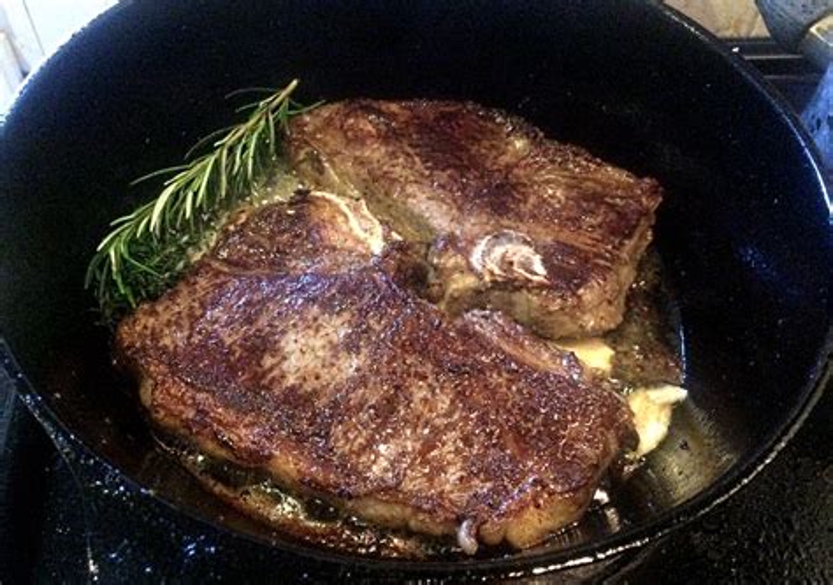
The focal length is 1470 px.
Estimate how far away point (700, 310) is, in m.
0.636
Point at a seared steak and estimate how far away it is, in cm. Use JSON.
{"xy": [371, 383], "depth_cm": 54.4}
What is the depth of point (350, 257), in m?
0.586
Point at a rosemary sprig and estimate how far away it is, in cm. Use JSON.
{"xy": [187, 208], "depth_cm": 59.9}
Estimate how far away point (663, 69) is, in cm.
62.6
